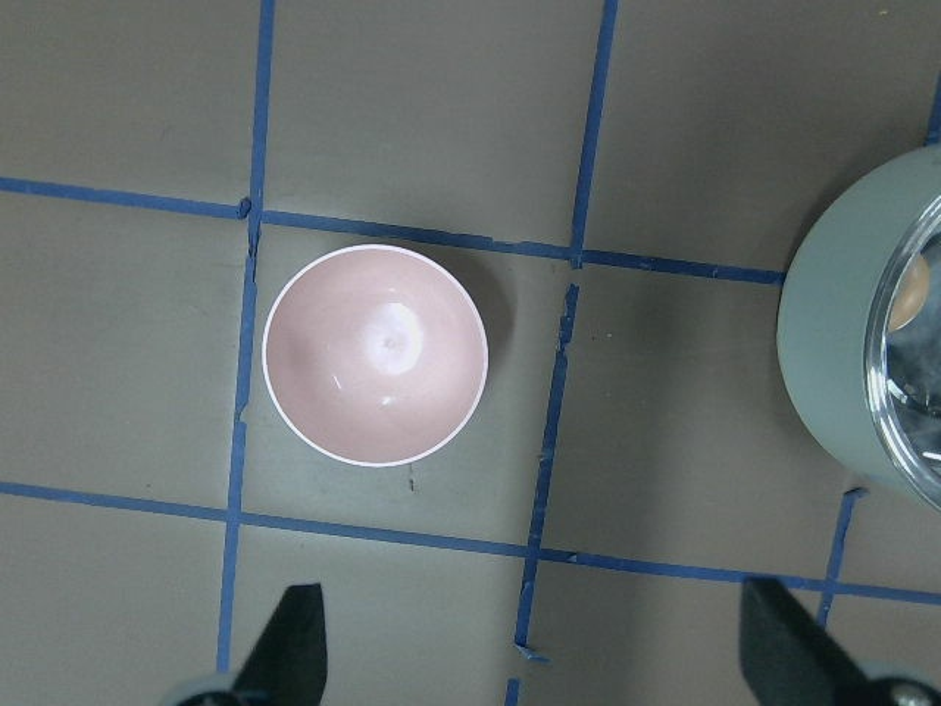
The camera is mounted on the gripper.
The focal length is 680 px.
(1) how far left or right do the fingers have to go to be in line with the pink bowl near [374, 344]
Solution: left by 8.9 centimeters
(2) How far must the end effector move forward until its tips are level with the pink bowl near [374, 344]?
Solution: approximately 34.8 centimeters
